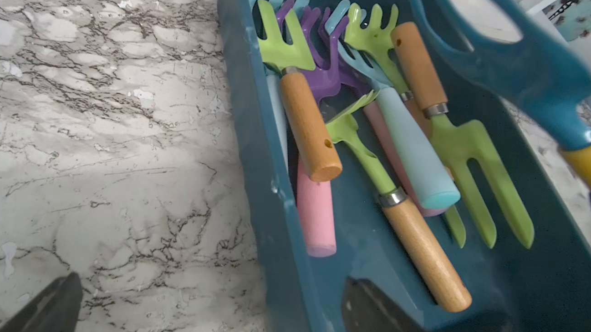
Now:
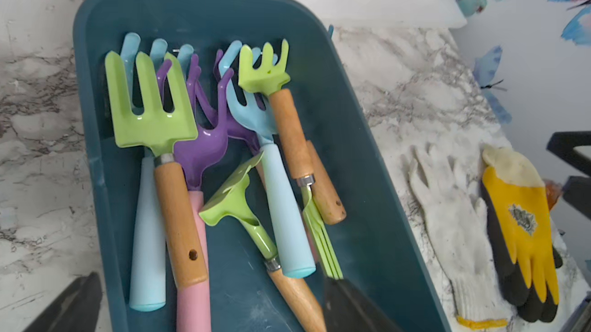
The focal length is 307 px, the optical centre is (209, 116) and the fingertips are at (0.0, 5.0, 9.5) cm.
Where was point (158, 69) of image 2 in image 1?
[277, 12]
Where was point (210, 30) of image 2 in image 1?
out of view
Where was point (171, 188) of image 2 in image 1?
[302, 90]
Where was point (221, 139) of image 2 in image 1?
[335, 79]
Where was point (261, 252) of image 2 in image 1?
[375, 186]
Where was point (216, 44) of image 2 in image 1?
[323, 7]
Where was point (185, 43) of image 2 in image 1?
out of view
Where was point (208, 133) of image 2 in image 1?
[323, 71]
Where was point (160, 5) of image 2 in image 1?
out of view
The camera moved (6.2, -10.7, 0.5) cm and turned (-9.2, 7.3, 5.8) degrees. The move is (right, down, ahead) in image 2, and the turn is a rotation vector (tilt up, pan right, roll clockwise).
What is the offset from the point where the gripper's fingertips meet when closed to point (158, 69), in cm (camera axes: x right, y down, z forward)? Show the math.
Same point in image 1: (277, 12)
Lens distortion: small
Without the rotation = (277, 12) rotated by (9.2, -7.3, -5.8) degrees = (226, -49)
Parallax in y = -49 - 69 = -118 px
Pixels from centre = -49 - 116 = -165 px
Depth = (focal length · move down - pixels from centre · move ahead) / parallax = (307 · (-10.7) - (-165) · 0.5) / (-118) = (-3284.9 - (-82.5)) / (-118) = -3202.4 / (-118) = 27.1 cm
Right of the camera ≈ -4.6 cm
Down from the camera ≈ -3.9 cm
Offset = (right, down, depth) - fingertips = (-4.6, -3.9, 27.1) - (0.0, 5.0, 9.5) = (-4.6, -8.9, 17.6) cm
Is that point where the fingertips would close? no
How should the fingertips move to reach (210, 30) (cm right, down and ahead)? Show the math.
Same point in image 1: out of view, so can't triangulate
Estimated depth ≈ 30.7 cm
Right of the camera ≈ 0.1 cm
Down from the camera ≈ -8.1 cm
Offset = (right, down, depth) - fingertips = (0.1, -8.1, 30.7) - (0.0, 5.0, 9.5) = (0.1, -13.1, 21.2) cm
Is that point where the fingertips would close? no
